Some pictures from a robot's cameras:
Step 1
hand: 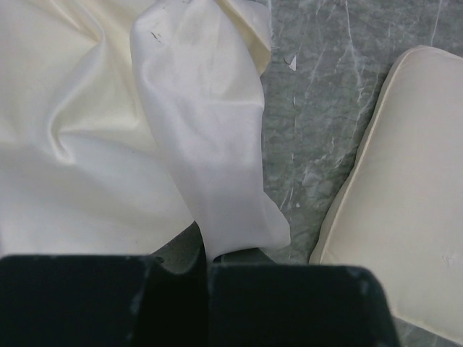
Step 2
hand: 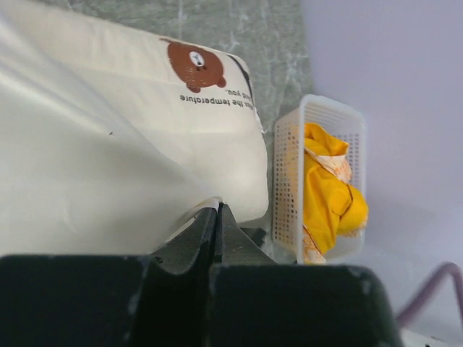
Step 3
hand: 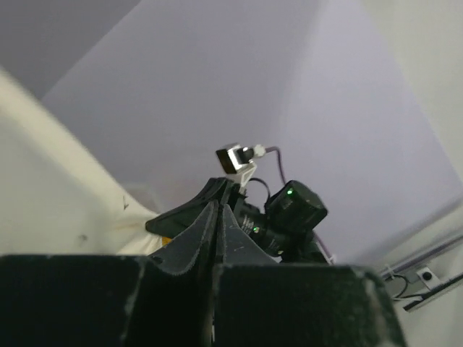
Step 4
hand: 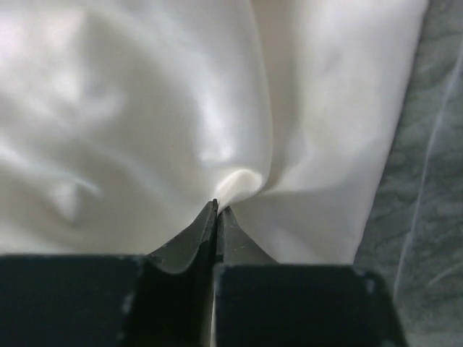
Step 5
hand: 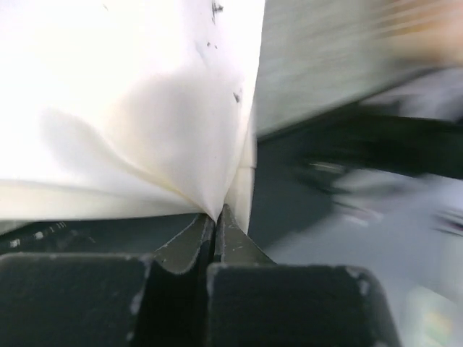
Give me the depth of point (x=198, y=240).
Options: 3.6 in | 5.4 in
3.6 in
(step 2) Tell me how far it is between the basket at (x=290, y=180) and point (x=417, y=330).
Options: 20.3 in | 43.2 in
20.3 in
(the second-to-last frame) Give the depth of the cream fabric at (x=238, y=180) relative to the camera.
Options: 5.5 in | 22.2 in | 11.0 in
5.5 in
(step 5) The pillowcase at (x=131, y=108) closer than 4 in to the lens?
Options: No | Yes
No
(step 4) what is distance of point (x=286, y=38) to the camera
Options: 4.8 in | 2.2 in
4.8 in
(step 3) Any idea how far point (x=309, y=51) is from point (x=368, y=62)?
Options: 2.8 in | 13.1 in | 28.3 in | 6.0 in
6.0 in
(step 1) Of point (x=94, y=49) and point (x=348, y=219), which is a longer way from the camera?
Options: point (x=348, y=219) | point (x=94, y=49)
point (x=348, y=219)
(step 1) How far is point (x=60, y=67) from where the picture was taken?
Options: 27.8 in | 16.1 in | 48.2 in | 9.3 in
9.3 in
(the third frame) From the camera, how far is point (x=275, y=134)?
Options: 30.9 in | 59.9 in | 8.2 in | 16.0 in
30.9 in
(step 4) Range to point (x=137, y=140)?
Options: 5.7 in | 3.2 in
5.7 in
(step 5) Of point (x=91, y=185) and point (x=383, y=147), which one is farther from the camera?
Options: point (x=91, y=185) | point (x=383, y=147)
point (x=383, y=147)
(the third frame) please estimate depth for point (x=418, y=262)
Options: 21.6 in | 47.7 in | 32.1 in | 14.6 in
32.1 in
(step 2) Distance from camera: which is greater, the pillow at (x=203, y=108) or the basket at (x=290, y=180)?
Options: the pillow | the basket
the basket
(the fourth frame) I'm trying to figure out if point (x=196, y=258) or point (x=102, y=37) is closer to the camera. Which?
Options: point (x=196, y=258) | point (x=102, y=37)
point (x=196, y=258)
